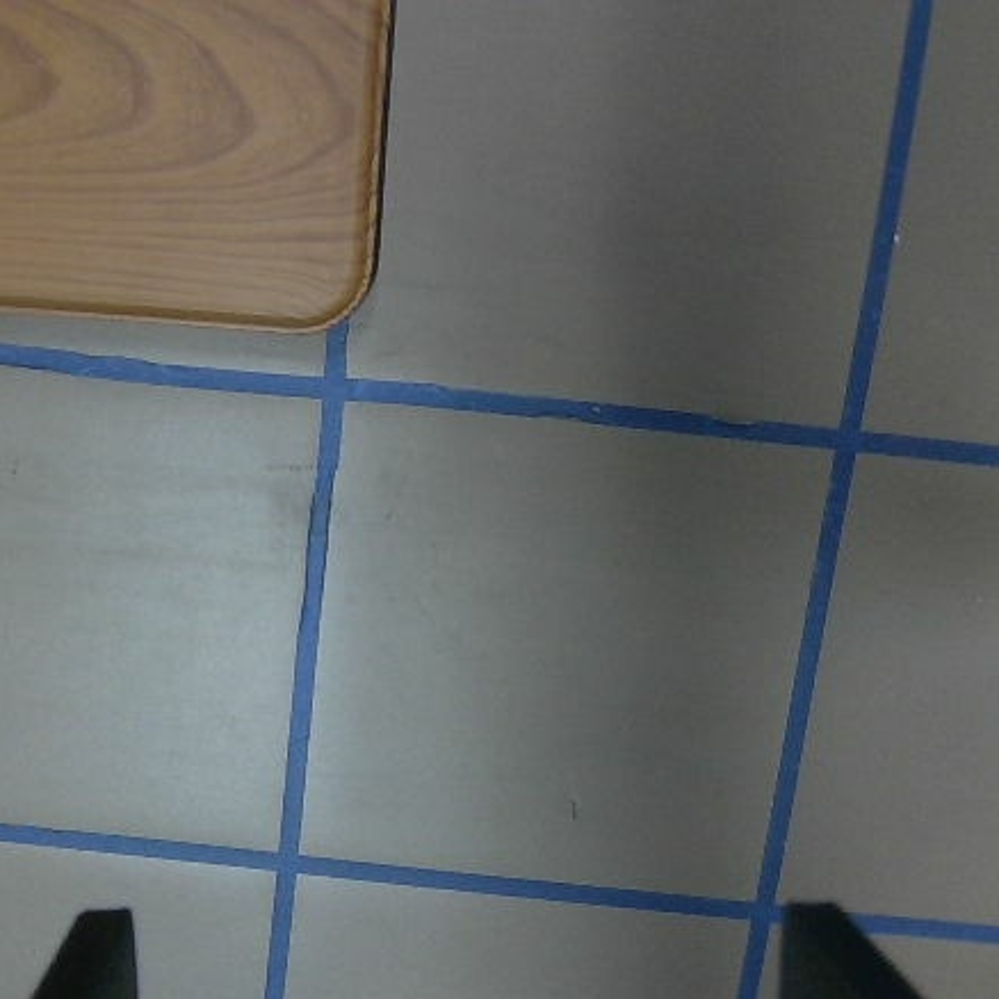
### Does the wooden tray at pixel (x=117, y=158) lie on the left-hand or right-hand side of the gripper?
left

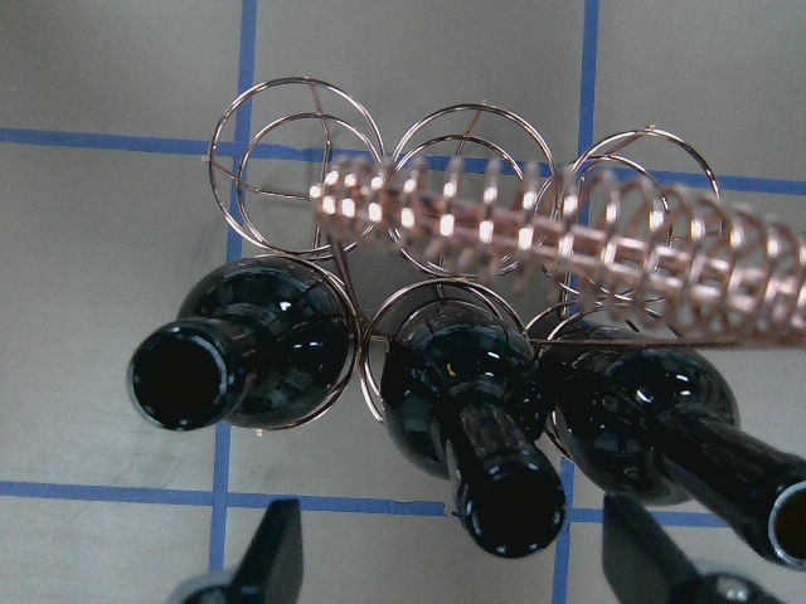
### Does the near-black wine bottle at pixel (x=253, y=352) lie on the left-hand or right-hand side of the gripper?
left

